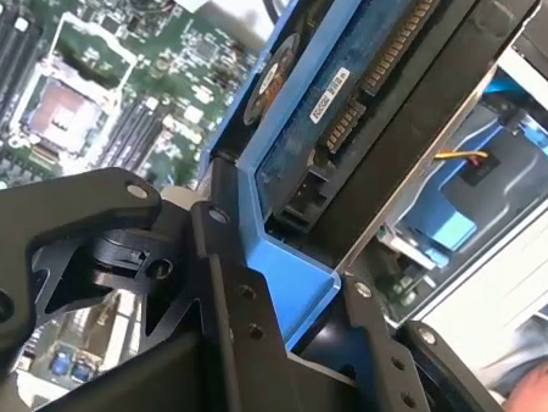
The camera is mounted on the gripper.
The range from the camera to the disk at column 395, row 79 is 11.7 cm.
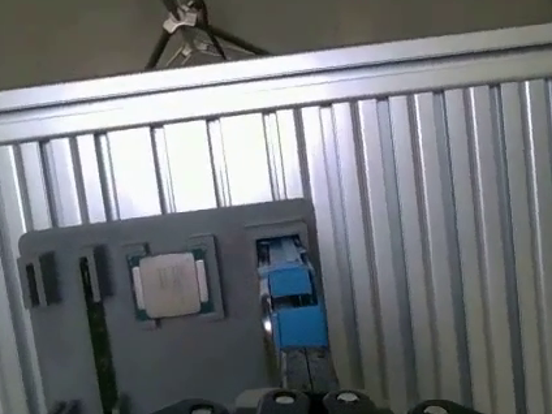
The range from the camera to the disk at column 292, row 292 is 20.4 cm.
